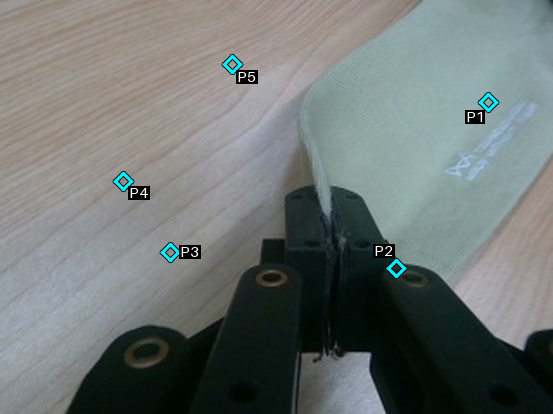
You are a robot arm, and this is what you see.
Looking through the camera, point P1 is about 135 millimeters away.
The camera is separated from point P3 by 108 millimeters.
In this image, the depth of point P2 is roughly 74 millimeters.
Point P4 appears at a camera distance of 114 millimeters.
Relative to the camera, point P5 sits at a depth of 137 millimeters.
